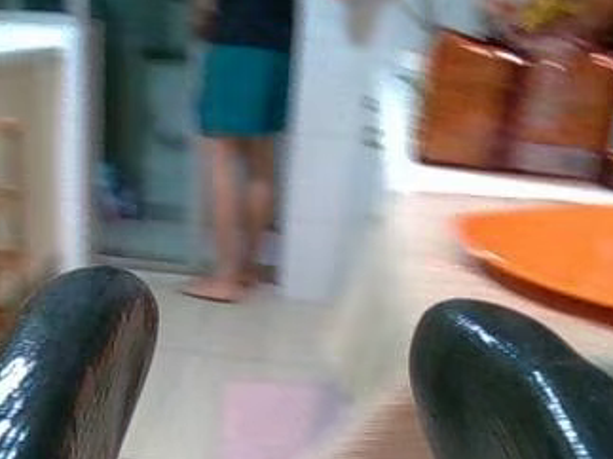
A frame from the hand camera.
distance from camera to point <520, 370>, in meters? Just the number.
0.08
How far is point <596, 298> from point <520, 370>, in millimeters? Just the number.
319
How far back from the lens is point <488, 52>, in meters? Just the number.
0.73
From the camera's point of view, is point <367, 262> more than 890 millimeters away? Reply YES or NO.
NO
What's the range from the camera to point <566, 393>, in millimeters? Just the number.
75
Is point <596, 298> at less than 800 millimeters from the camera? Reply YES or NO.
YES
